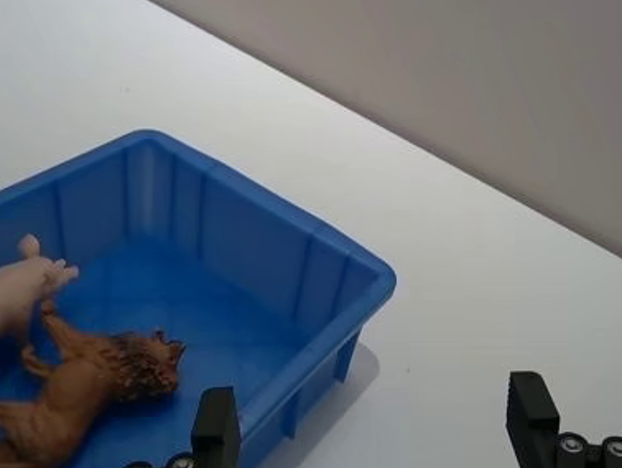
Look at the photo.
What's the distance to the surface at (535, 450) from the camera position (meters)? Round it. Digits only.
0.15

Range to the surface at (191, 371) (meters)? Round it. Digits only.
0.34

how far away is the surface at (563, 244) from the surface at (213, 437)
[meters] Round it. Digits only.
0.41

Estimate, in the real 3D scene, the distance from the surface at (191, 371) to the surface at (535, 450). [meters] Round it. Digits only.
0.23

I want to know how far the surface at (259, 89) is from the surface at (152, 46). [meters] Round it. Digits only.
0.12

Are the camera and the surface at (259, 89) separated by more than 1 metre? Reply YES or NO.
NO

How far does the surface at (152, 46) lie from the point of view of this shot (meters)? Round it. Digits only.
0.63

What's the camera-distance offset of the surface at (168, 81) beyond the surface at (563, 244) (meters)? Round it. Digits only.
0.09

